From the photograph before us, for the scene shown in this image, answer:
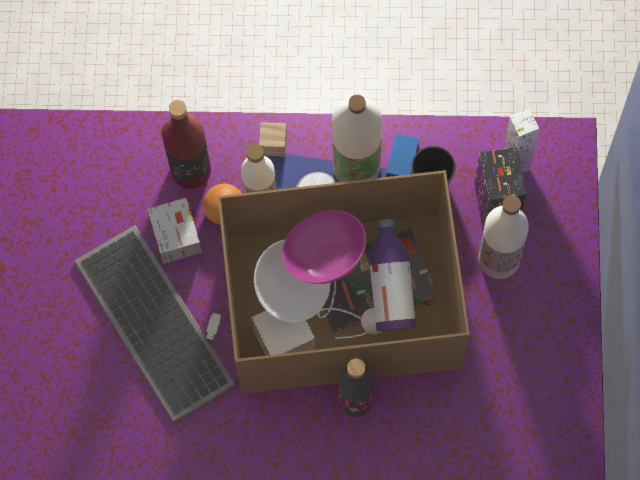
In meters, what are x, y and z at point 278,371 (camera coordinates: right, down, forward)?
(-0.072, 0.229, 3.391)

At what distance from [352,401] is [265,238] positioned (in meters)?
0.388

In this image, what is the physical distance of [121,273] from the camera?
3566 millimetres

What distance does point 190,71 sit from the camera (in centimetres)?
444.9

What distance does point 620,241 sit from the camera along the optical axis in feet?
12.001

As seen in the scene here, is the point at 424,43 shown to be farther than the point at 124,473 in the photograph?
Yes

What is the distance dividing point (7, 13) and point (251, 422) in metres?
1.451

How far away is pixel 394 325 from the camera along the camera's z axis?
3403mm

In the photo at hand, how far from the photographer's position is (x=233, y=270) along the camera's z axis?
357.9 centimetres

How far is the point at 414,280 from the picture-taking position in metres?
3.552

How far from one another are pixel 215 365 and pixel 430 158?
0.548m

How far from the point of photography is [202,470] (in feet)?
11.361

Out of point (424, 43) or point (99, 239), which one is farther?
point (424, 43)

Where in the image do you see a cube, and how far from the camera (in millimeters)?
(273, 138), 3613 millimeters

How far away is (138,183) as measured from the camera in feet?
11.943

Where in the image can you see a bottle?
[356, 139]

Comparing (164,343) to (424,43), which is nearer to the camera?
(164,343)

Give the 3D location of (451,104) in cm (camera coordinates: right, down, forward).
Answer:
(29.8, -30.7, 441.3)

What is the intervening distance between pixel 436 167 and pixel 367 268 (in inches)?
9.19
